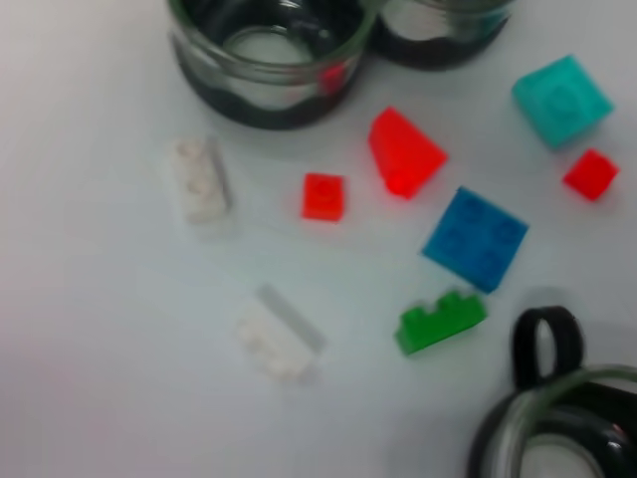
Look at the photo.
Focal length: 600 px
Q: Estimate how far from the lens the spot at pixel [534, 452] is. (Unit: m) Roughly is fine.
A: 0.22 meters
Q: Measure the spot at pixel [534, 452] to the spot at pixel [398, 415], straight line. (Unit: m) Roughly is fine.
A: 0.05 meters
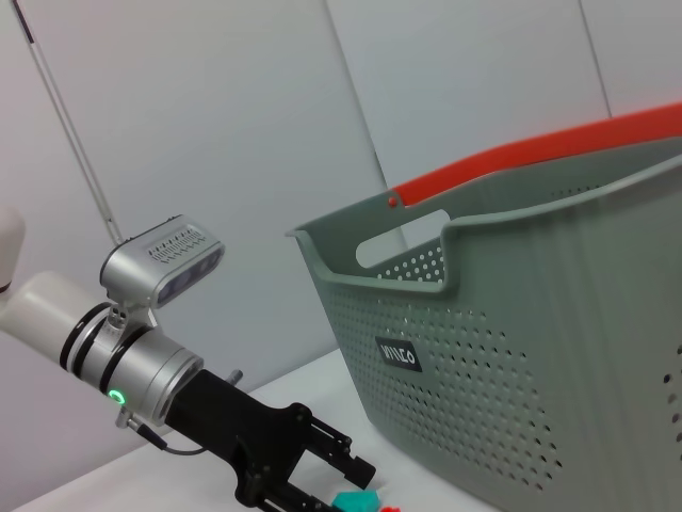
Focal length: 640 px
Q: Estimate how far from the lens the spot at pixel [582, 334] is. (Unit: m) Roughly is fine.
A: 0.29 meters
Q: Measure the spot at pixel [86, 287] to the spot at pixel [362, 52], straight line. (Unit: m) Roughly is fine.
A: 0.45 meters
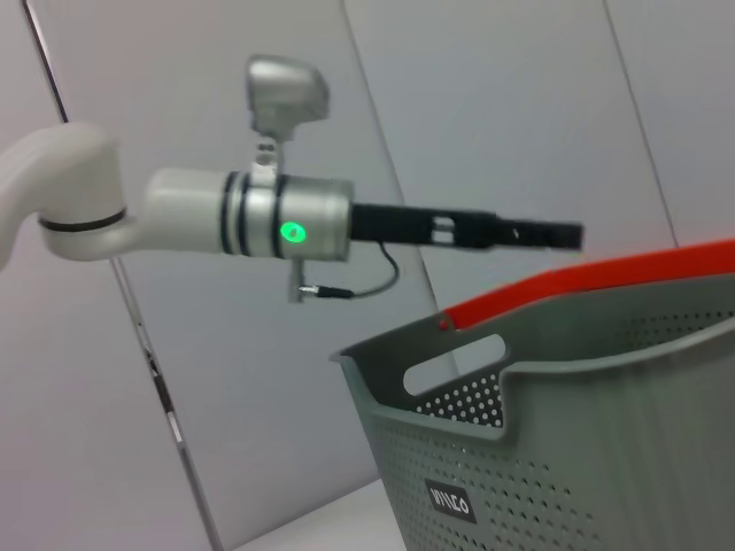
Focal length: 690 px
Q: Estimate how far from the lens the spot at pixel [414, 528] is. (Unit: m) Roughly is fine.
A: 0.53 meters
Q: Measure the spot at pixel [665, 254] to the spot at pixel [268, 447], straight line. (Unit: m) Roughly is fine.
A: 0.50 meters
